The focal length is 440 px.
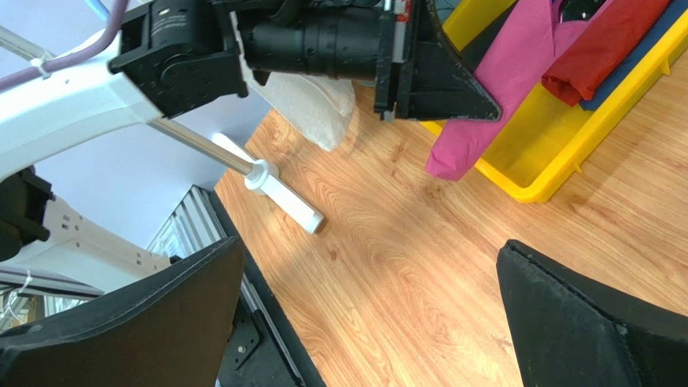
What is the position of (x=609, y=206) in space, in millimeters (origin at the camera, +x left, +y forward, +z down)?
(-260, 409, 13)

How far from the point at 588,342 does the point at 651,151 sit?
410 mm

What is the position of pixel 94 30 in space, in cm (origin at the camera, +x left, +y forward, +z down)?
(38.0, 68.7, -24.9)

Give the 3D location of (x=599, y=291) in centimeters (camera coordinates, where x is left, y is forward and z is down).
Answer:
(-5.6, 9.1, 2.2)

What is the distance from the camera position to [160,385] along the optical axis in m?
0.096

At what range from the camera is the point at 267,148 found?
80.7 cm

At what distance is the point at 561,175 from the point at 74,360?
17.20 inches

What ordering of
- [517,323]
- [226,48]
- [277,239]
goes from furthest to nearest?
[277,239]
[226,48]
[517,323]

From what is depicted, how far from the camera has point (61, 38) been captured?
0.673 m

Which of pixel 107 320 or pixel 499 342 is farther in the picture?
pixel 499 342

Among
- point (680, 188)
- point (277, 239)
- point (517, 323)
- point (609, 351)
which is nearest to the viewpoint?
point (609, 351)

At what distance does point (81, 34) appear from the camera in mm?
680

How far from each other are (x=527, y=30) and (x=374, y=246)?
342 mm

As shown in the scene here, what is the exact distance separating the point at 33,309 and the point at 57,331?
1582 mm

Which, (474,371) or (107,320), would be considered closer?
(107,320)

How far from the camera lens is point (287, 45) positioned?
0.324 metres

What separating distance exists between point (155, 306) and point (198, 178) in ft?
2.869

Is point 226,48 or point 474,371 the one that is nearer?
point 226,48

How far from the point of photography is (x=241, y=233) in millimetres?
774

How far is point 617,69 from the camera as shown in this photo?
42.0 centimetres

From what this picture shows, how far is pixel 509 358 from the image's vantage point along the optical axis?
0.423 m

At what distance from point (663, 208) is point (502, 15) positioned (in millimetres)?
302

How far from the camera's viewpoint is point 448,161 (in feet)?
1.241
